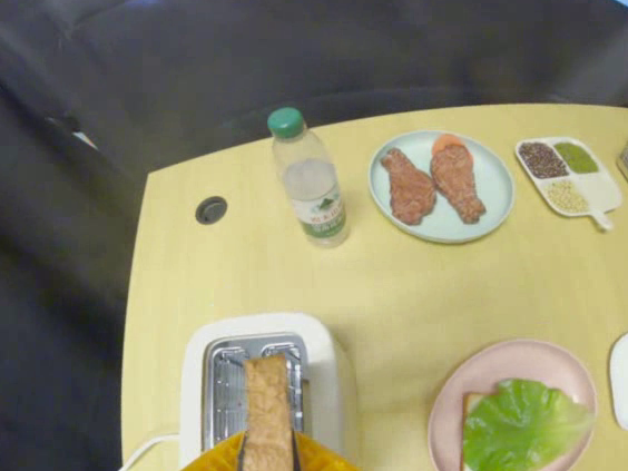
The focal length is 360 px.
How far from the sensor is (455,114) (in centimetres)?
60.9

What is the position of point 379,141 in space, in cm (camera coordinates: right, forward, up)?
(11.1, 59.7, 18.4)

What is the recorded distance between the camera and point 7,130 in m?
0.47

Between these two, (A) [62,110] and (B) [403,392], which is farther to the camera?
(A) [62,110]

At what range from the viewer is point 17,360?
0.43m

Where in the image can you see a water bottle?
[310, 179]

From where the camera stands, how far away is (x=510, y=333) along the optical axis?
37.7 cm

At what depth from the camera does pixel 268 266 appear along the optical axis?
503 millimetres

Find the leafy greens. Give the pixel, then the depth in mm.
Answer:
(521, 430), 281 mm

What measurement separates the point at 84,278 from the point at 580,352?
2.813ft

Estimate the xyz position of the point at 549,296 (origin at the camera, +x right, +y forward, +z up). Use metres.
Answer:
(0.302, 0.390, -0.073)

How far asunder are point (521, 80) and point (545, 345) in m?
0.67

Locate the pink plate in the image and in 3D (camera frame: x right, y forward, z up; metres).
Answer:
(451, 402), at (0.152, 0.330, -0.195)

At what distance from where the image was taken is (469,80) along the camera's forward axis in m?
0.68

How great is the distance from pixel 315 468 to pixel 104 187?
0.81m

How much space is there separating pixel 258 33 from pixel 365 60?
209 mm

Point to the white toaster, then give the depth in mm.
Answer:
[321,368], 245 mm

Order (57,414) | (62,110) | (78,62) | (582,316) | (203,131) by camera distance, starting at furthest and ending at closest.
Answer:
(203,131) > (62,110) > (78,62) > (57,414) > (582,316)

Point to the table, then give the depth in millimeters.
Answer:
(445, 291), 427 millimeters

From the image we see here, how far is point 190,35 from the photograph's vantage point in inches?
21.17

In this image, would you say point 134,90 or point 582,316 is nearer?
point 582,316

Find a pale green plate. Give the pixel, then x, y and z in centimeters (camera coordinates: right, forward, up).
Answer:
(490, 202), at (24.8, 47.4, 6.3)

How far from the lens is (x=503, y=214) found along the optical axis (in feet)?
1.45
